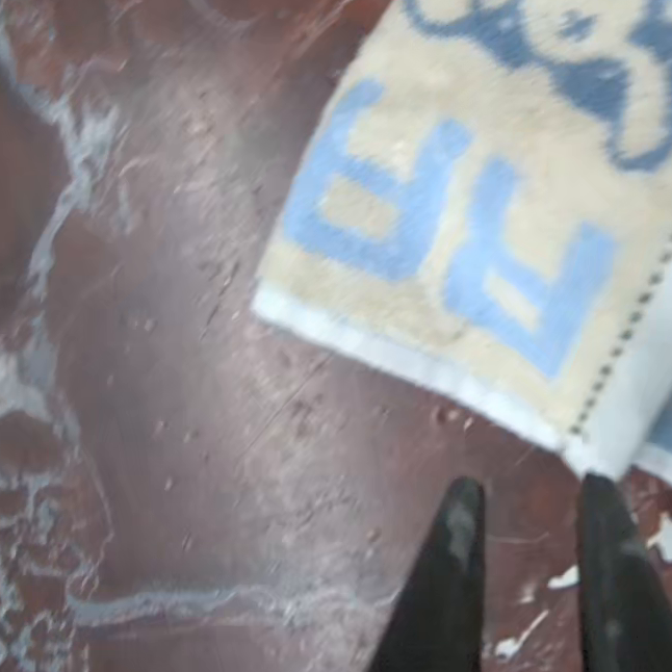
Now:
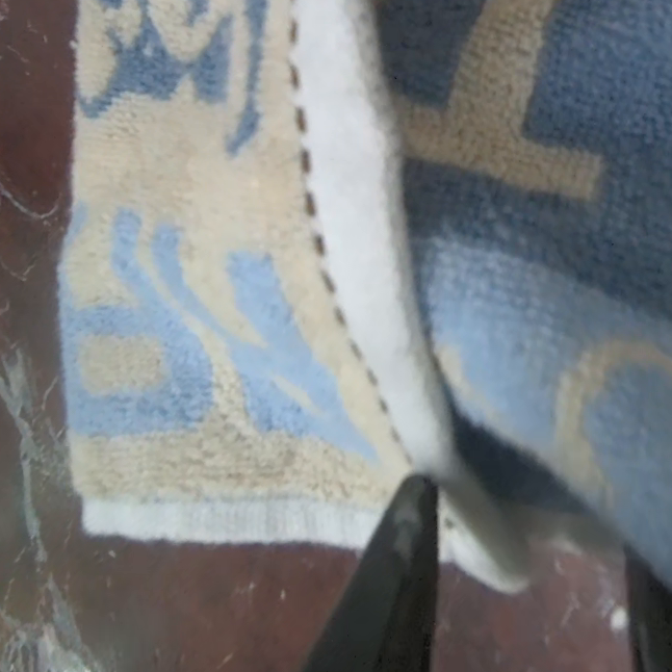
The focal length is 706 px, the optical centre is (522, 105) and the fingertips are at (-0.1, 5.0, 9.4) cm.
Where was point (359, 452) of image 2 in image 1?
[536, 360]
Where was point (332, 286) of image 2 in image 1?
[656, 281]
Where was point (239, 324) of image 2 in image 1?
[538, 256]
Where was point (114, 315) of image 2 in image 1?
[375, 176]
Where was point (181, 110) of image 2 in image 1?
[530, 88]
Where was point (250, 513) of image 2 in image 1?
[412, 360]
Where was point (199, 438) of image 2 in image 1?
[398, 293]
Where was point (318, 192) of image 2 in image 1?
out of view
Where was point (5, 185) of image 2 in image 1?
out of view
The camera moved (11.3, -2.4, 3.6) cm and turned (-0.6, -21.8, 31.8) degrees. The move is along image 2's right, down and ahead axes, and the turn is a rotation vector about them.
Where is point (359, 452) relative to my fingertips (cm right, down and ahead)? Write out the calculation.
Same point in image 1: (536, 360)
Lens distortion: small
With the camera's turn undone = (536, 360) rotated by (0.6, 21.8, -31.8) degrees = (959, 253)
Shift in x = 959 - 359 = 600 px
Pixels from centre = 959 - 522 = 437 px
Depth = (focal length * move right - pixels from centre * move ahead) / shift = (706 * 11.3 - 437 * 3.6) / 600 = (7977.8 - 1573.2) / 600 = 6404.6 / 600 = 10.7 cm
Right of the camera ~ -2.5 cm
Down from the camera ~ 4.9 cm
From the fingertips = (right, down, depth) - fingertips = (-2.5, 4.9, 10.7) - (-0.1, 5.0, 9.4) = (-2.4, -0.1, 1.3) cm
Between the fingers? maybe
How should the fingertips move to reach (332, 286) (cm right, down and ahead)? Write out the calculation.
Same point in image 1: (656, 281)
Lens distortion: small
With the camera's turn undone = (656, 281) rotated by (0.6, 21.8, -31.8) degrees = (1049, 108)
Shift in x = 1049 - 332 = 717 px
Pixels from centre = 1049 - 522 = 527 px
Depth = (focal length * move right - pixels from centre * move ahead) / shift = (706 * 11.3 - 527 * 3.6) / 717 = (7977.8 - 1897.2) / 717 = 6080.6 / 717 = 8.5 cm
Right of the camera ~ -2.3 cm
Down from the camera ~ 2.0 cm
From the fingertips = (right, down, depth) - fingertips = (-2.3, 2.0, 8.5) - (-0.1, 5.0, 9.4) = (-2.2, -3.0, -0.9) cm
Between the fingers? no
